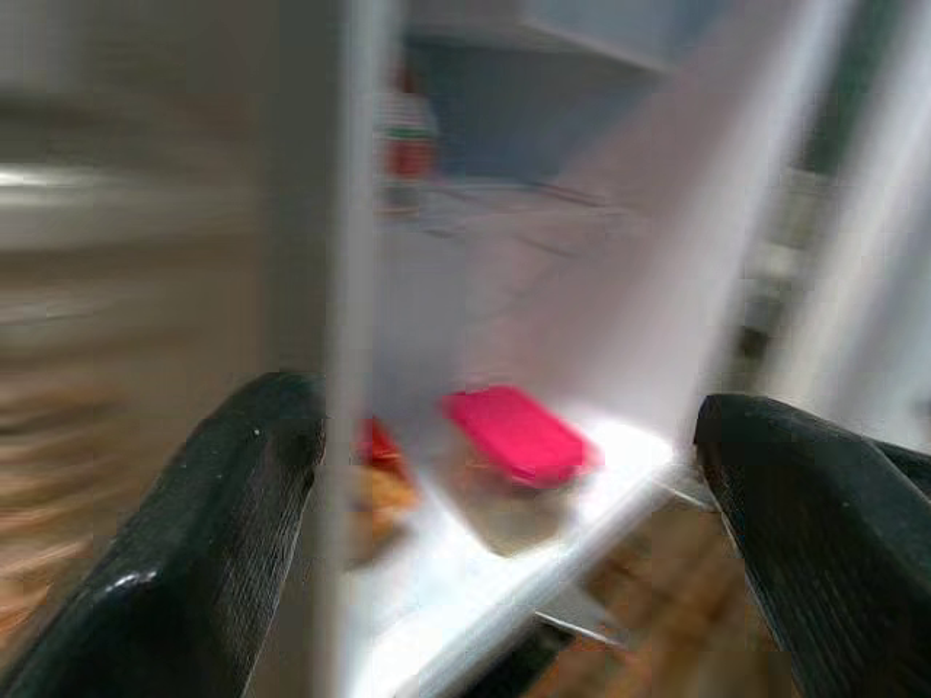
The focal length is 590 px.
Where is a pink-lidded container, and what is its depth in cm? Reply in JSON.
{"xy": [518, 458], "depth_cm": 34.5}
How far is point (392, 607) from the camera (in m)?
0.321
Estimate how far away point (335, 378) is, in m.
0.169
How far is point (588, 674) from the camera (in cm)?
35.4
